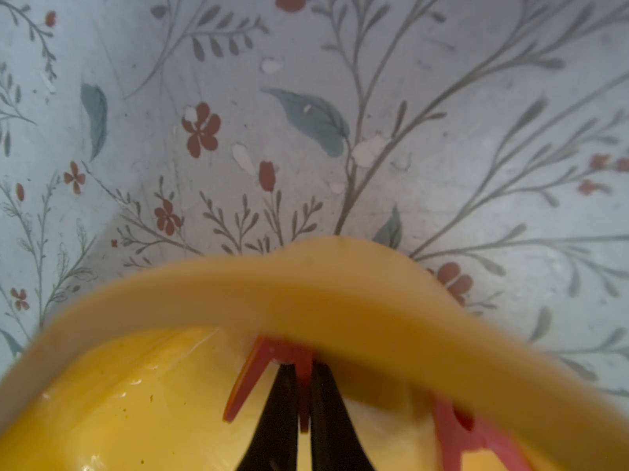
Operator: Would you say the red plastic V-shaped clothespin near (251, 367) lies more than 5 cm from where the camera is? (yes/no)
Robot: Yes.
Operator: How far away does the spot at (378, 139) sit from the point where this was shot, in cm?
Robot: 8.0 cm.
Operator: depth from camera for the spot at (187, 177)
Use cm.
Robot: 9.8 cm.
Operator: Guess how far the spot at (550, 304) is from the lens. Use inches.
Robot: 3.1 in.
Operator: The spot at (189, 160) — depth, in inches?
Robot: 3.8 in.
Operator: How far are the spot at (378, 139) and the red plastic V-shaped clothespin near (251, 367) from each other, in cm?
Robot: 8.6 cm.
